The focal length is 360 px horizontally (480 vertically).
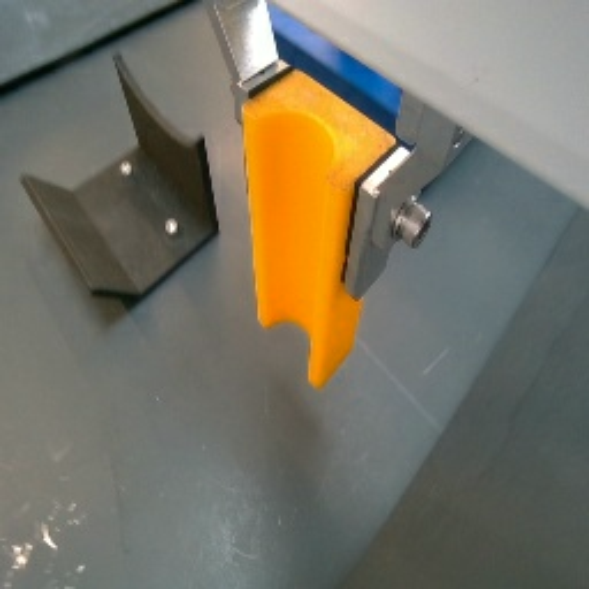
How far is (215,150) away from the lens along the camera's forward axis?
1.184 feet

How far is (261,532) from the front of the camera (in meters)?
0.212

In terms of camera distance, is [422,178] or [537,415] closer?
[422,178]

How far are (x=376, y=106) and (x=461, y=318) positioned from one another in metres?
0.155

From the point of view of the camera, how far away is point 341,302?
0.484 ft

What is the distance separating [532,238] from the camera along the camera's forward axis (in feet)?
1.028

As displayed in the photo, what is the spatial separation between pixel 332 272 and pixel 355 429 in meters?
0.134

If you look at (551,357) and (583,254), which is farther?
(583,254)

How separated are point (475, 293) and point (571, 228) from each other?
3.86 inches

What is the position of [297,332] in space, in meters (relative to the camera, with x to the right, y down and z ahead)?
(0.008, 0.020, 0.271)

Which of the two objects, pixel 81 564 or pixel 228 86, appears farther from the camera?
pixel 228 86

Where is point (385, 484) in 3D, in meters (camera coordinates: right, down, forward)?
(0.061, 0.088, 0.224)

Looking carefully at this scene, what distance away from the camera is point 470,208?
32.8 cm

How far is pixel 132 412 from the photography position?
24.3 cm

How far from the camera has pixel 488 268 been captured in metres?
0.299

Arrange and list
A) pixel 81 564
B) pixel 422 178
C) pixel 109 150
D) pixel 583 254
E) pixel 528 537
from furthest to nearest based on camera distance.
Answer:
1. pixel 109 150
2. pixel 583 254
3. pixel 81 564
4. pixel 528 537
5. pixel 422 178

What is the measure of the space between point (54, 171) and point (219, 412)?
0.257 m

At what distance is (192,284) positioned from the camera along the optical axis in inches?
11.39

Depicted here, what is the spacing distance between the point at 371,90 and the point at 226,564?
0.980ft

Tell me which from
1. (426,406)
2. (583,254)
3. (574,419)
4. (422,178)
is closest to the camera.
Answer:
(422,178)

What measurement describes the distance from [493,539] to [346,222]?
138mm

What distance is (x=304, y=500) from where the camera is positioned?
22.0cm

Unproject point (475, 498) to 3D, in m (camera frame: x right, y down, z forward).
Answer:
(0.097, 0.078, 0.185)
